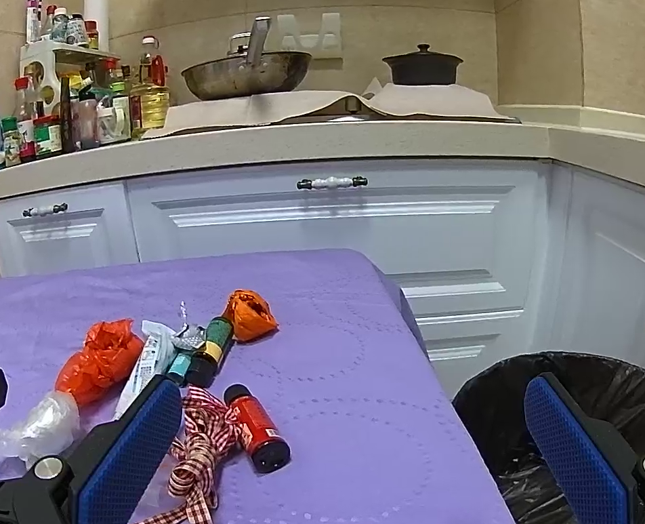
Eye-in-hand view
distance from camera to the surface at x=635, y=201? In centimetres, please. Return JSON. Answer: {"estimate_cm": 46.0}
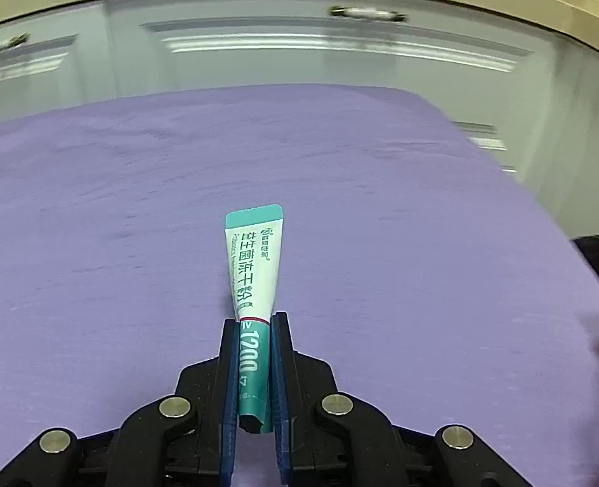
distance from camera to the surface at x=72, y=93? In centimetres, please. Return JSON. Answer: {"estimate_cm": 52.5}
